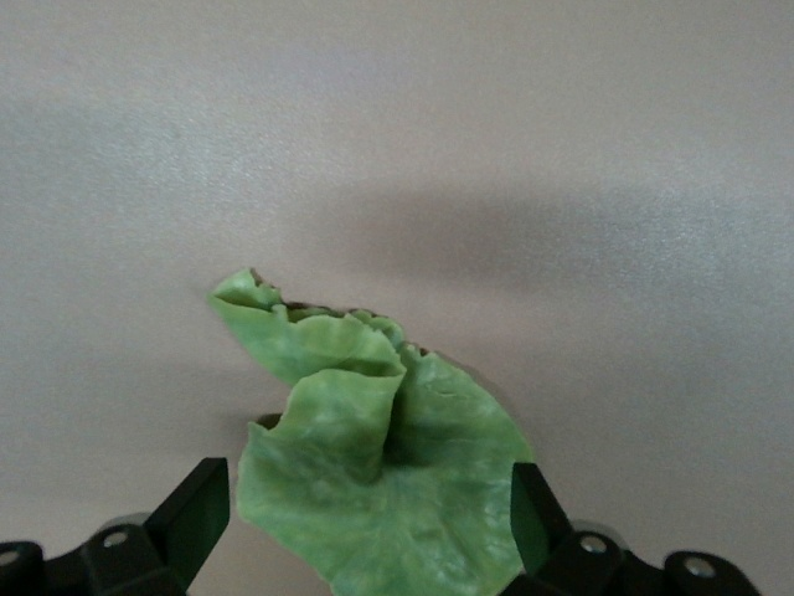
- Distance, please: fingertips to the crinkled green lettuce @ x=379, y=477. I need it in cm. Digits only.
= 1.0
